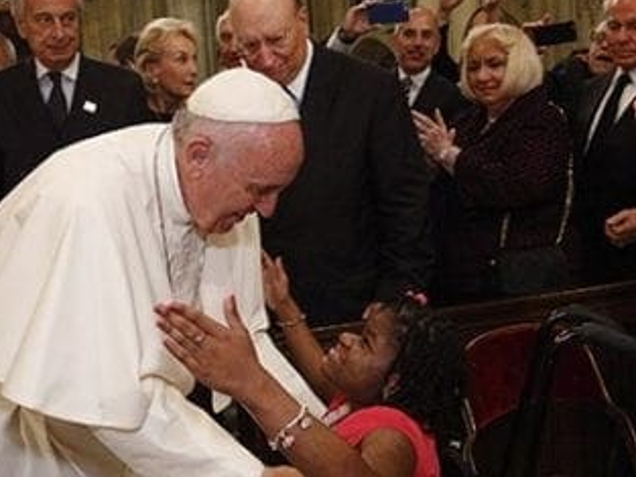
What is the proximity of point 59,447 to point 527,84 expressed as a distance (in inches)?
83.3

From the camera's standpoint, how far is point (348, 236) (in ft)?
10.7

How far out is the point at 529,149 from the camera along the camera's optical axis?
3350 mm

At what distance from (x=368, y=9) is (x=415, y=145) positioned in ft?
5.43

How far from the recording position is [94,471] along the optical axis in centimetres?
208

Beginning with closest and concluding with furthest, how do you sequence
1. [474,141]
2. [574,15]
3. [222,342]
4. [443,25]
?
[222,342] < [474,141] < [443,25] < [574,15]

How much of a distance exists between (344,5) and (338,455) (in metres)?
19.8

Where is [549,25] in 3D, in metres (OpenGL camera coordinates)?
(1.12, 1.03, -5.10)

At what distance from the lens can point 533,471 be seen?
2.08 m

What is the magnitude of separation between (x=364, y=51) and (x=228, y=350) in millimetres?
3903

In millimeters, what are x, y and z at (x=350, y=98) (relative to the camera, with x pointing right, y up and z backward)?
(99, 434, -3232)

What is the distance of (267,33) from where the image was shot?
10.2 feet

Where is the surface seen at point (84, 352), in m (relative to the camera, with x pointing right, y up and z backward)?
(-0.40, -0.20, -1.73)

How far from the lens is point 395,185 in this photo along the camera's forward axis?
3.24m

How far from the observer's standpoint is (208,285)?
2.24 meters

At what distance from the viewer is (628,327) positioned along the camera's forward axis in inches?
129

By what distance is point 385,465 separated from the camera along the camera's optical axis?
1.81 metres

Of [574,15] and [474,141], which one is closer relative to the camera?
[474,141]

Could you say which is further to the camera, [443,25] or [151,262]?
[443,25]

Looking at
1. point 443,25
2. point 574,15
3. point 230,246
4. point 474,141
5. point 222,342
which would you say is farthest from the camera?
point 574,15

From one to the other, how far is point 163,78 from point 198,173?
98.1 inches

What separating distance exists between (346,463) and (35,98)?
226 centimetres

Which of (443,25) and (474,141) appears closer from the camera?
(474,141)
